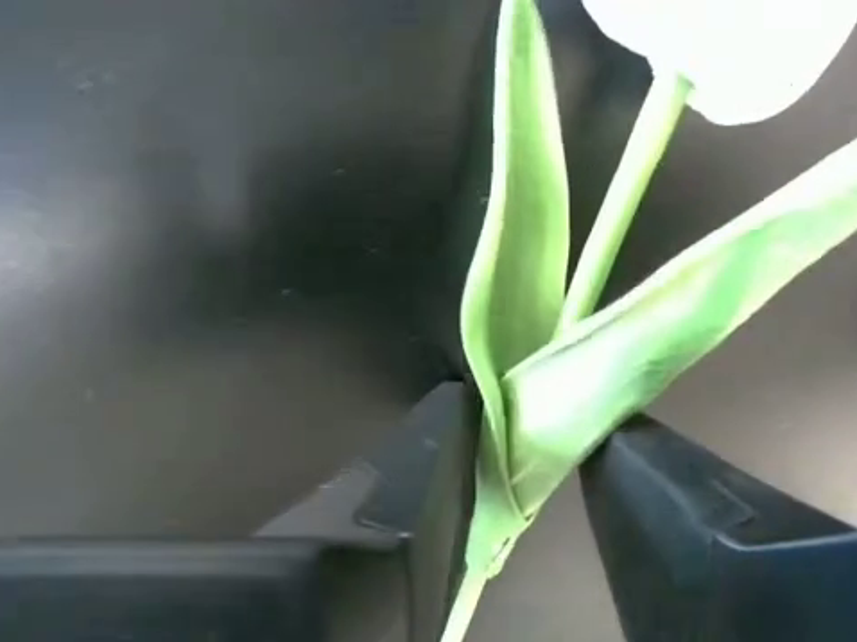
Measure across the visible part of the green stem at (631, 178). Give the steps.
Physical size: about 3.5 cm
Edge pixels: (569, 325), (676, 76)
Size in pixels = sqrt((676 - 569)^2 + (325 - 76)^2) = 271 px
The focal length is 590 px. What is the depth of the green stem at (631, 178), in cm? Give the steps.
Depth = focal length * physical size / size in pixels = 590 * 3.5 / 271 = 7.6 cm
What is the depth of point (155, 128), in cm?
7.7
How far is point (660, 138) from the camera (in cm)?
7.4
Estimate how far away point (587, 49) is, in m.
0.07
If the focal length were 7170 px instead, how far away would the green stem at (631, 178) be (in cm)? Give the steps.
Depth = focal length * physical size / size in pixels = 7170 * 3.5 / 271 = 92.6 cm
